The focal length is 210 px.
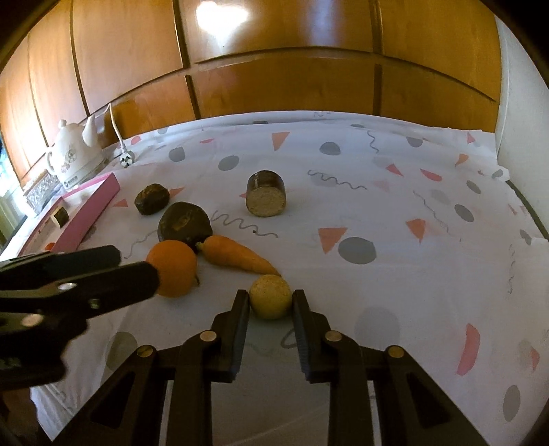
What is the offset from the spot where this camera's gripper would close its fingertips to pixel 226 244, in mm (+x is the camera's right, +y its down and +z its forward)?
(-31, -33, 15)

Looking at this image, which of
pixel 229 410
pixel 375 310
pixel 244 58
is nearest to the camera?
pixel 229 410

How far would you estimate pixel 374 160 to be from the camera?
24.2 cm

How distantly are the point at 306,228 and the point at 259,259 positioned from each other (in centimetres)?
5.2

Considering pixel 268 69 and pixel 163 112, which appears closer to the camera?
pixel 268 69

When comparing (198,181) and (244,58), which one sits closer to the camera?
(198,181)

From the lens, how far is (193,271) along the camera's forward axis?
0.129 m

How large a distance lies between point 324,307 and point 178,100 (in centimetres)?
49.4

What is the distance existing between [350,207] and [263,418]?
0.177 m

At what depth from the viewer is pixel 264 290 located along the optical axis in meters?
0.111

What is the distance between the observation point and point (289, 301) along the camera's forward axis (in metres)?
0.112

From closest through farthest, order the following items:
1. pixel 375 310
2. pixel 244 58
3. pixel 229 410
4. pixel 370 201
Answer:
1. pixel 229 410
2. pixel 375 310
3. pixel 370 201
4. pixel 244 58

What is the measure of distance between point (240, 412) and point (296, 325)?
0.056m

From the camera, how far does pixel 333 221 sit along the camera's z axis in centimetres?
17.4

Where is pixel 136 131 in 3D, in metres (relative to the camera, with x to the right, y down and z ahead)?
(-0.351, -0.284, 0.422)

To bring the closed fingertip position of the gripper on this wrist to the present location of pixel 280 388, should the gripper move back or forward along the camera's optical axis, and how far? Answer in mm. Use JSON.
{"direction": "back", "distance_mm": 40}

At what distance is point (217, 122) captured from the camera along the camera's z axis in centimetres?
38.5

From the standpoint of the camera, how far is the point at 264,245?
6.38 inches

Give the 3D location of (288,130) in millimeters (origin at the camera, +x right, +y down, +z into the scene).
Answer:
(26, -150, 266)

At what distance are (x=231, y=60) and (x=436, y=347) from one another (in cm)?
50.8

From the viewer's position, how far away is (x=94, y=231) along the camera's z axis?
19.9cm

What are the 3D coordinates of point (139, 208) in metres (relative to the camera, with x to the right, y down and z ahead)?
(-0.144, -0.034, 0.202)

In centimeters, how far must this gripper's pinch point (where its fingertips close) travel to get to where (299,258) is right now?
3.7

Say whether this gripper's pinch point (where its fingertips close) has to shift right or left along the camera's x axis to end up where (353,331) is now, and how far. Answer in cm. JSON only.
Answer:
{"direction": "right", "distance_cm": 4.7}

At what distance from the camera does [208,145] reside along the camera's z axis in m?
0.282

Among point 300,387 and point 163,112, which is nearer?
point 300,387

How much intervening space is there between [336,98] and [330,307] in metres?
0.399
